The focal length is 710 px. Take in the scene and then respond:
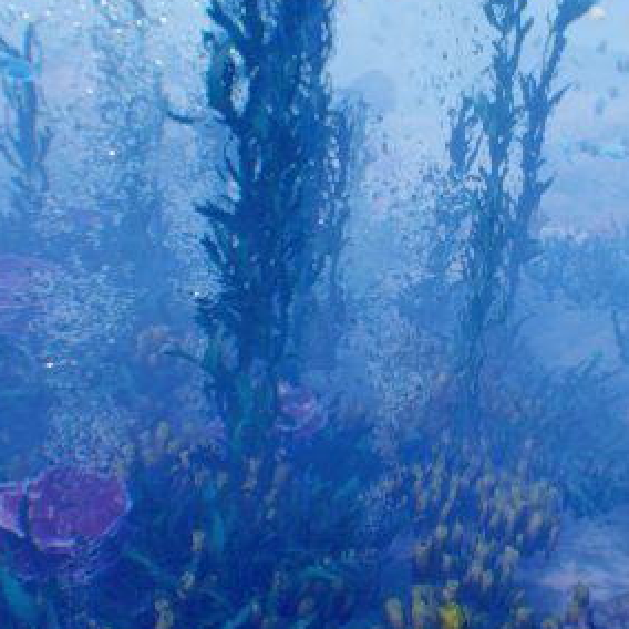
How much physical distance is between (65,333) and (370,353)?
460cm

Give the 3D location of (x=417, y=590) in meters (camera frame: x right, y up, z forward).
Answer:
(0.97, -2.43, 6.42)

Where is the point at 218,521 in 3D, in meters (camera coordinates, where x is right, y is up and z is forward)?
(-0.77, -1.84, 6.87)

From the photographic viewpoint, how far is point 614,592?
7.07 meters

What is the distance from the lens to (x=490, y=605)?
23.2ft

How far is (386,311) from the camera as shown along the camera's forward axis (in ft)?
47.7

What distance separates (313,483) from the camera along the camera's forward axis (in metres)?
7.76

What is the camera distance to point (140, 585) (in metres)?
6.30

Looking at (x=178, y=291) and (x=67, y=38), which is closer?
(x=178, y=291)

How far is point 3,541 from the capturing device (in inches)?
254

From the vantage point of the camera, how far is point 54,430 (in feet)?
34.5

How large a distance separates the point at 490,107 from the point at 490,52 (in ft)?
108

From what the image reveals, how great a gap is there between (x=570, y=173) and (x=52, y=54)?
76.4 ft

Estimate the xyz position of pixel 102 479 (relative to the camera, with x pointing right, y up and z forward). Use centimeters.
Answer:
(-180, -147, 714)

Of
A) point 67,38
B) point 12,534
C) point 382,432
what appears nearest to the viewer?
point 12,534

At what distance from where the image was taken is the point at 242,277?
24.9 ft

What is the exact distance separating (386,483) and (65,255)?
7109mm

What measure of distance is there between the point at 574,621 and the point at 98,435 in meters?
6.42

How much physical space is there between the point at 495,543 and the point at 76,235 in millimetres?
9058

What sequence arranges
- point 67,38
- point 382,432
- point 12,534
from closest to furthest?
point 12,534 → point 382,432 → point 67,38

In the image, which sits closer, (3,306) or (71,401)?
(71,401)

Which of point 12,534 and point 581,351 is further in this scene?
point 581,351

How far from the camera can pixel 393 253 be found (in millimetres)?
16974
